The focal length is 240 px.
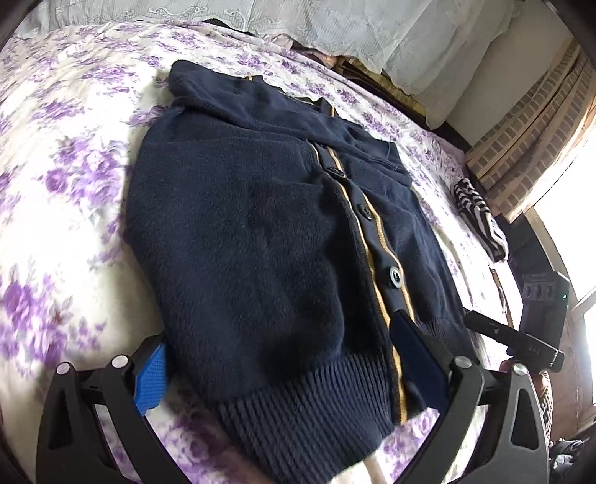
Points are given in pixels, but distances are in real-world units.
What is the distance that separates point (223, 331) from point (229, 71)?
0.397m

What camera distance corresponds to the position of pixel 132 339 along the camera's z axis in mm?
76

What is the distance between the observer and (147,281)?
0.307ft

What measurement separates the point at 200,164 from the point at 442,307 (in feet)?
0.730

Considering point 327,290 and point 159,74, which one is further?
point 159,74

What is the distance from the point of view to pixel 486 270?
0.361 metres

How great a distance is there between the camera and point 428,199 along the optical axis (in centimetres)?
35.6

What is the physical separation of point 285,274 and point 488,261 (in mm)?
535

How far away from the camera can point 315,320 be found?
0.384 ft

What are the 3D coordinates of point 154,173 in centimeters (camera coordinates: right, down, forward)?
(-8.8, -4.3, 12.1)

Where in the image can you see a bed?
(58,187)

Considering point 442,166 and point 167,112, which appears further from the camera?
point 442,166

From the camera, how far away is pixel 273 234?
0.454ft

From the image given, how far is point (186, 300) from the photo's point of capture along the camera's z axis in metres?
0.093

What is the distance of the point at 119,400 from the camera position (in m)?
0.043

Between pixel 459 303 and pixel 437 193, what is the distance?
0.323 meters

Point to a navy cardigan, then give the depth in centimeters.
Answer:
[257,241], 13.1 centimeters

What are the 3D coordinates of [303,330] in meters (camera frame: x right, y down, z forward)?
(0.003, 0.044, 0.111)

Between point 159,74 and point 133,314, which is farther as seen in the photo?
point 159,74

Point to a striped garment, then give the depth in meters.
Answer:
(479, 218), 0.401 meters
